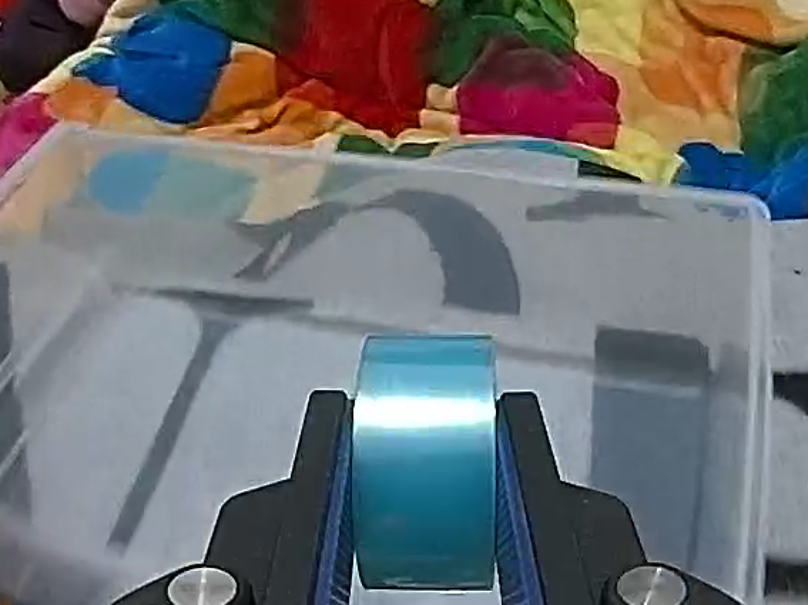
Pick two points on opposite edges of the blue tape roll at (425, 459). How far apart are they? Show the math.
Real span ≈ 3.5 cm
Opposite edges: (423, 335), (423, 588)
Span in the image = 588 − 335 = 253 px
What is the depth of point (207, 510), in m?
0.26
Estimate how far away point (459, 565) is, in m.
0.11
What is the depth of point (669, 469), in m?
0.26
